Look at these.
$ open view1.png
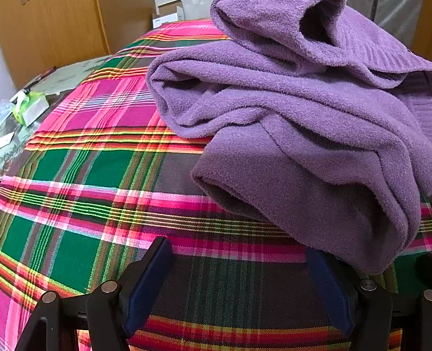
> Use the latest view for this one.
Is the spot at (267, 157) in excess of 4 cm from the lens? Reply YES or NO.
YES
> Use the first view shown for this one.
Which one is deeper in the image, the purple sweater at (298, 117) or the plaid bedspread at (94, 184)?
plaid bedspread
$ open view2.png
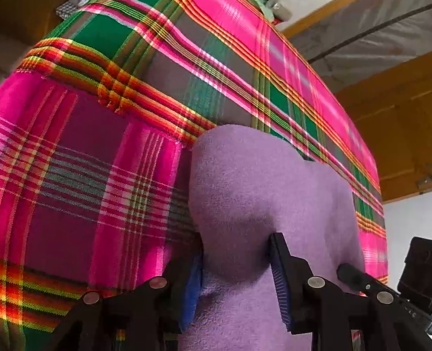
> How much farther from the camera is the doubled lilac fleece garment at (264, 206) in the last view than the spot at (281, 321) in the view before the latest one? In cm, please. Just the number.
3.4
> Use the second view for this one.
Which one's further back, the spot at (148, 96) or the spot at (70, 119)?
spot at (148, 96)
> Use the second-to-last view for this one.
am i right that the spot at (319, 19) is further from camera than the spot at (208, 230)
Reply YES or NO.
NO
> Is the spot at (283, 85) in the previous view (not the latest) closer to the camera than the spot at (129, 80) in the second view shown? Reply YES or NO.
YES
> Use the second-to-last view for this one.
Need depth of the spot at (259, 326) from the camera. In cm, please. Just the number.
9.6
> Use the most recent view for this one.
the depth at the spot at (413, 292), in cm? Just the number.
17.5
